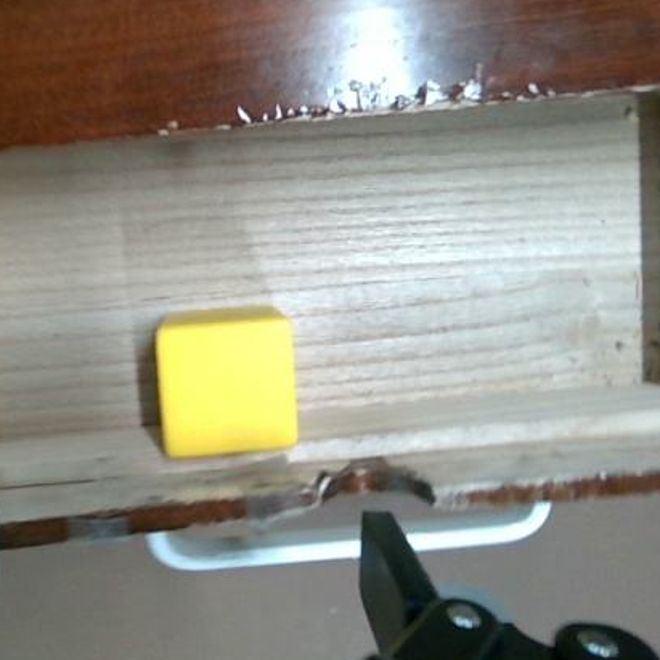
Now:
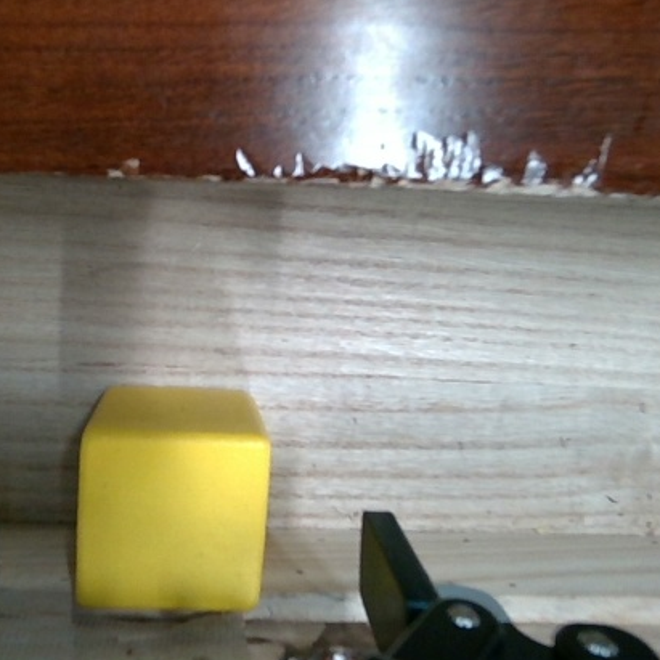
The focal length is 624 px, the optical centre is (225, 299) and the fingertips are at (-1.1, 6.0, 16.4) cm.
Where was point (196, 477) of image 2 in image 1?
[239, 350]
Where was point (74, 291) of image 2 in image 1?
[133, 245]
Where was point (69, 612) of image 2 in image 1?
[162, 468]
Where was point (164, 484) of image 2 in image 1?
[217, 359]
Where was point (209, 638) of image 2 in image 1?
[264, 470]
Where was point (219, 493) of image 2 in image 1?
[257, 361]
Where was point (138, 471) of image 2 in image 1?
[198, 351]
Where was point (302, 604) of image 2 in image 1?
[332, 447]
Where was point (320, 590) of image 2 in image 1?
[344, 435]
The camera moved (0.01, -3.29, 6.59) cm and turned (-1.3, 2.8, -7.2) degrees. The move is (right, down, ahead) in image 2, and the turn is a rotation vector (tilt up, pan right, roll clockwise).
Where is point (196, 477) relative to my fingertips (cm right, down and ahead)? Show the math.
Same point in image 1: (239, 350)
Lens distortion: small
Without the rotation = (239, 350) rotated by (1.3, -2.8, 7.2) degrees = (203, 335)
Shift in y = 335 − 477 = -142 px
Pixels from centre = 335 − 299 = 36 px
Depth = (focal length × move down − pixels from centre × move ahead) ÷ shift = (624 × (-3.29) − 36 × 6.59) ÷ (-142) = (-2052.96 − 237.24) ÷ (-142) = -2290.2 ÷ (-142) = 16.1 cm
Right of the camera = (x − centre x) × depth ÷ focal length = (196 − 225) × 16.1 ÷ 624 = -0.7 cm
Down from the camera = (y − centre y) × depth ÷ focal length = (477 − 299) × 16.1 ÷ 624 = 4.6 cm
Offset = (right, down, depth) − fingertips = (-0.7, 4.6, 16.1) − (-1.1, 6.0, 16.4) = (0.4, -1.4, -0.3) cm
Between the fingers? maybe
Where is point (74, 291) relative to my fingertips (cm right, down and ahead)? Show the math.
Same point in image 1: (133, 245)
Lens distortion: small
Without the rotation = (133, 245) rotated by (1.3, -2.8, 7.2) degrees = (110, 217)
Shift in y = 217 − 291 = -74 px
Pixels from centre = 217 − 299 = -82 px
Depth = (focal length × move down − pixels from centre × move ahead) ÷ shift = (624 × (-3.29) − (-82) × 6.59) ÷ (-74) = (-2052.96 − (-540.38)) ÷ (-74) = -1512.58 ÷ (-74) = 20.4 cm
Right of the camera = (x − centre x) × depth ÷ focal length = (74 − 225) × 20.4 ÷ 624 = -4.9 cm
Down from the camera = (y − centre y) × depth ÷ focal length = (291 − 299) × 20.4 ÷ 624 = -0.3 cm
Offset = (right, down, depth) − fingertips = (-4.9, -0.3, 20.4) − (-1.1, 6.0, 16.4) = (-3.8, -6.3, 4.0) cm
Between the fingers? no
